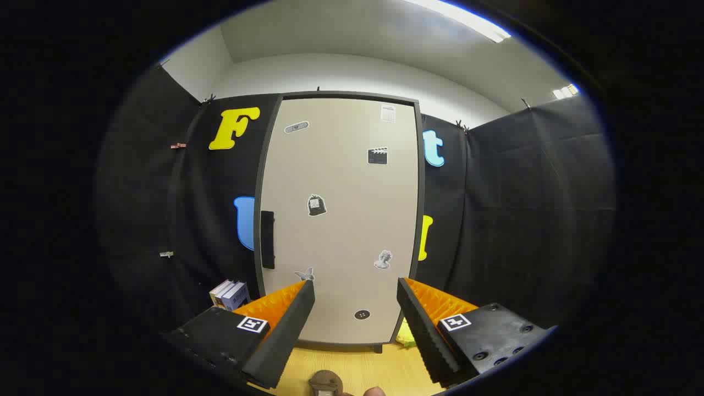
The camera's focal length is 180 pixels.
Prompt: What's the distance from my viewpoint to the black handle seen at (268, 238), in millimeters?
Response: 344

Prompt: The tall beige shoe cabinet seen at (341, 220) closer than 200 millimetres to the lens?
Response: Nope

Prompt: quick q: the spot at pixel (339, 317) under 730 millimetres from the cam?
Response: Yep

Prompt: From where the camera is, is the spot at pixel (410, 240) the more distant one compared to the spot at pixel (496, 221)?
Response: Nope

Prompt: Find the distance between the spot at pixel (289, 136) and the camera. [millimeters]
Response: 363

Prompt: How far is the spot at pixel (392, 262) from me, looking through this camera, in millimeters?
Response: 369

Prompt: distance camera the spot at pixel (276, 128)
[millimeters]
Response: 362

